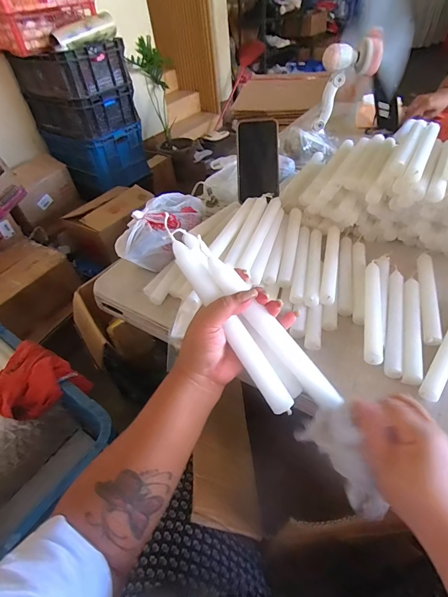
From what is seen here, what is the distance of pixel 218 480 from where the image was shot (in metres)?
0.51

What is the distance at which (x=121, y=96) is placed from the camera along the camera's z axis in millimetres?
1811

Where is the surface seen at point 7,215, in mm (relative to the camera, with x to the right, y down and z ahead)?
(-963, -369, 1453)

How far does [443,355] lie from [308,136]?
0.69 metres

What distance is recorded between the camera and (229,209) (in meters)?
0.66

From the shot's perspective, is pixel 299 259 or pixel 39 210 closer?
pixel 299 259

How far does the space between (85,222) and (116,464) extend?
139.9cm

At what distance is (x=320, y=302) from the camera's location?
0.50 meters

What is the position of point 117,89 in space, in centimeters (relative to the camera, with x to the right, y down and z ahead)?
(-58.2, -113.7, 177.6)

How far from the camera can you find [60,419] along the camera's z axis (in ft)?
2.68

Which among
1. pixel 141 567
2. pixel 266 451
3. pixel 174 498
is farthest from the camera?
pixel 266 451

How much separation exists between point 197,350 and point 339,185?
40.6cm

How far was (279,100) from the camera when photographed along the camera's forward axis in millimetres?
1739

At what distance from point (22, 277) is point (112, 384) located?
53.9cm

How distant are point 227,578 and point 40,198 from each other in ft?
6.34

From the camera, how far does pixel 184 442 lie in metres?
0.33

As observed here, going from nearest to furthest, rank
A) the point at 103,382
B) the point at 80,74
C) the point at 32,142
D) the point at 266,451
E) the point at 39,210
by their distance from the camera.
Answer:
the point at 266,451 → the point at 103,382 → the point at 80,74 → the point at 39,210 → the point at 32,142

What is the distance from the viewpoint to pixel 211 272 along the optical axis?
1.063 feet

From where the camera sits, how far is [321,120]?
87.6 centimetres

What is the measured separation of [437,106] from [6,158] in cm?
238.8

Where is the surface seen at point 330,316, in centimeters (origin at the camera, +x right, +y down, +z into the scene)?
(16.2, 2.8, 49.4)

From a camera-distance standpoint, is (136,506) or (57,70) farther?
(57,70)

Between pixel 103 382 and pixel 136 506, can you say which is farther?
pixel 103 382
